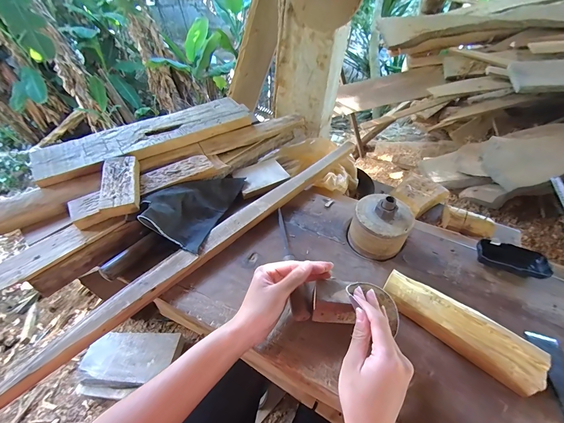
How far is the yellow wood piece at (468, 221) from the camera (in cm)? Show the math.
Edges: (441, 214), (494, 232)
Real span ≈ 13.6 cm
Span in pixels = sqrt((494 - 441)^2 + (232 - 214)^2) = 56 px
Focal length ≈ 260 px
Depth = focal length * real span / span in pixels = 260 * 13.6 / 56 = 63.1 cm
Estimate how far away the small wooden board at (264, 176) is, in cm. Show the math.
Edges: (241, 192), (289, 175)
Real span ≈ 12.1 cm
Span in pixels = sqrt((289 - 241)^2 + (192 - 175)^2) = 51 px
Depth = focal length * real span / span in pixels = 260 * 12.1 / 51 = 61.7 cm
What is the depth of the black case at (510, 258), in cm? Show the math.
Edges: (476, 247), (553, 271)
Real span ≈ 14.4 cm
Span in pixels = sqrt((553 - 476)^2 + (271 - 247)^2) = 81 px
Depth = focal length * real span / span in pixels = 260 * 14.4 / 81 = 46.2 cm
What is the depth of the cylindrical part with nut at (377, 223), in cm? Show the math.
Edges: (393, 197), (363, 256)
Real span ≈ 12.3 cm
Span in pixels = sqrt((393 - 363)^2 + (256 - 197)^2) = 66 px
Depth = focal length * real span / span in pixels = 260 * 12.3 / 66 = 48.5 cm
